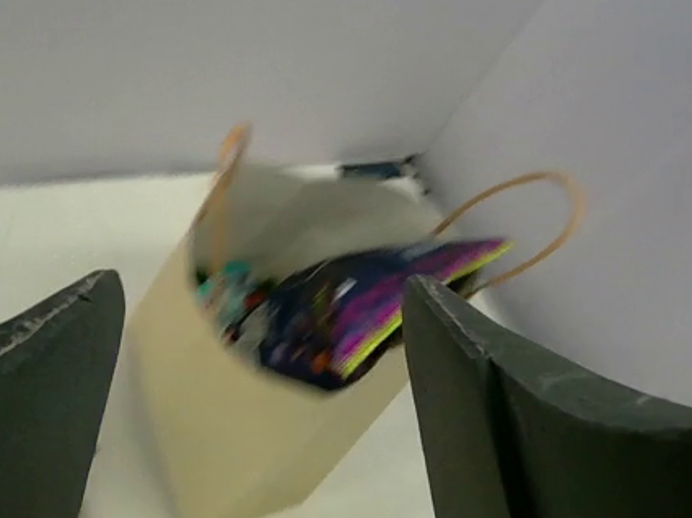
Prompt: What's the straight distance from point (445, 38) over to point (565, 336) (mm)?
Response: 398 mm

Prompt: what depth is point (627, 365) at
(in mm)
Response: 779 mm

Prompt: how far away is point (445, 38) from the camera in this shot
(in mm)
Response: 766 mm

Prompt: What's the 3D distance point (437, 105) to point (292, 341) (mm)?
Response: 575 mm

